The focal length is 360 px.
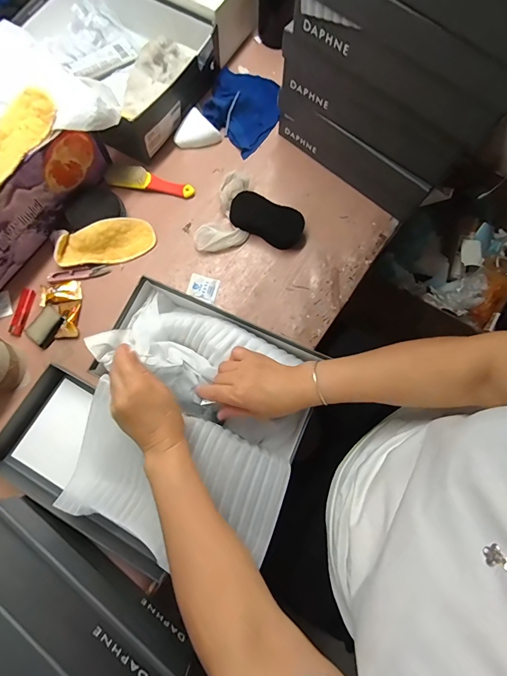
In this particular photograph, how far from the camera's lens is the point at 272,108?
2.256 ft

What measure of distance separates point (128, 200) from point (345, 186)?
0.392 m

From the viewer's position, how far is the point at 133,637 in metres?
0.411

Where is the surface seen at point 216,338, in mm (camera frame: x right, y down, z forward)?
(-51, 0, 506)

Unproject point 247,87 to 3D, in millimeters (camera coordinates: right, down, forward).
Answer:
(-12, -474, 685)

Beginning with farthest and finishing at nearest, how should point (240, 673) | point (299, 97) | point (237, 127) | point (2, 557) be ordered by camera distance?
point (237, 127), point (299, 97), point (2, 557), point (240, 673)

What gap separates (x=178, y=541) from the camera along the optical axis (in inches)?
13.74

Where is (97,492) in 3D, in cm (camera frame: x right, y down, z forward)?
(-20.1, 20.1, 46.9)

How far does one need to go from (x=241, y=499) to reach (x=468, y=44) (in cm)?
54.3

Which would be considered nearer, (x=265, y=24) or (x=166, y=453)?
(x=166, y=453)

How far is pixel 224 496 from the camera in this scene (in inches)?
16.68

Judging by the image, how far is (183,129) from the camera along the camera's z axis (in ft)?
2.201

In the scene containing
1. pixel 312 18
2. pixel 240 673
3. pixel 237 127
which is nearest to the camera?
pixel 240 673

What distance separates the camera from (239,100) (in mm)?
678

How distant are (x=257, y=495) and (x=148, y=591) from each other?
0.754ft

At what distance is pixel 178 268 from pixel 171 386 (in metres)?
0.232

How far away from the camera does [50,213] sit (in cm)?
59.7

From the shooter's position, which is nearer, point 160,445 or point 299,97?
point 160,445

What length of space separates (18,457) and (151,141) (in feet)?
1.838

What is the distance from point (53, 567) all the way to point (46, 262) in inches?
17.99

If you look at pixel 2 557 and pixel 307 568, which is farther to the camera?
pixel 307 568

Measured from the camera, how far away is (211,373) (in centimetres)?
50.9

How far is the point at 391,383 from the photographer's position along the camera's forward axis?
403 mm
